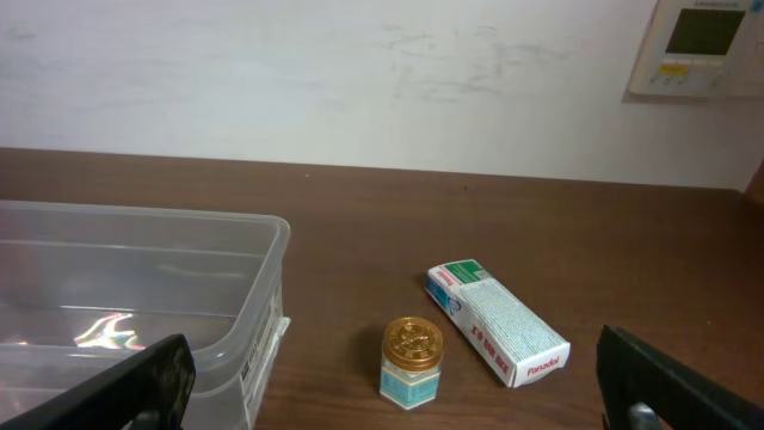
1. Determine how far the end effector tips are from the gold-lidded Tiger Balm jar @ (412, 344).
16.3 cm away.
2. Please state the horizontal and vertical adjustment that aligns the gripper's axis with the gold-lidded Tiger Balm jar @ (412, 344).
It's 2.1 cm to the right and 10.8 cm down.
